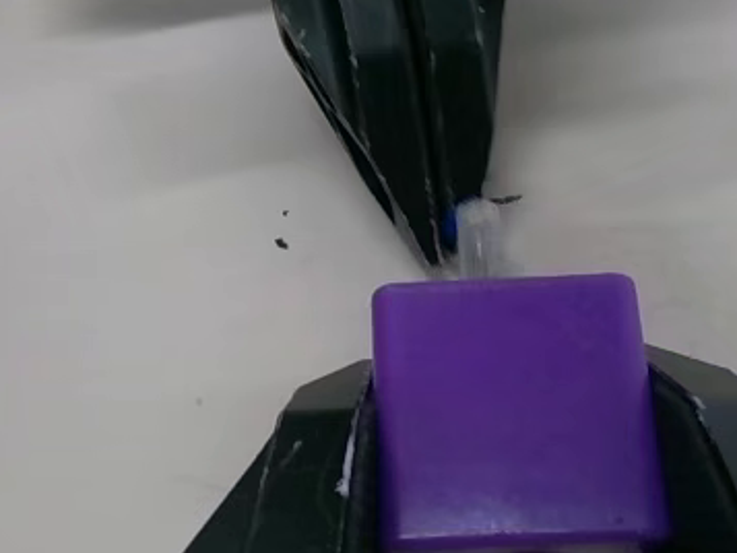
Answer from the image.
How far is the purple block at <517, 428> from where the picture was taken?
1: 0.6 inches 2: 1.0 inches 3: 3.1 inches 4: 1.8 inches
3
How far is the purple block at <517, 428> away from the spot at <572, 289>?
0.7 inches.
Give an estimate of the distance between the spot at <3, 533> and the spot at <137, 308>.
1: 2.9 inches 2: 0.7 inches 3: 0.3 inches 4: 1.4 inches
4
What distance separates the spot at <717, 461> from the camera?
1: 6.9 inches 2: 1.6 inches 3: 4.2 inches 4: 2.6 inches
4
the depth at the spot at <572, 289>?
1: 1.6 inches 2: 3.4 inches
2
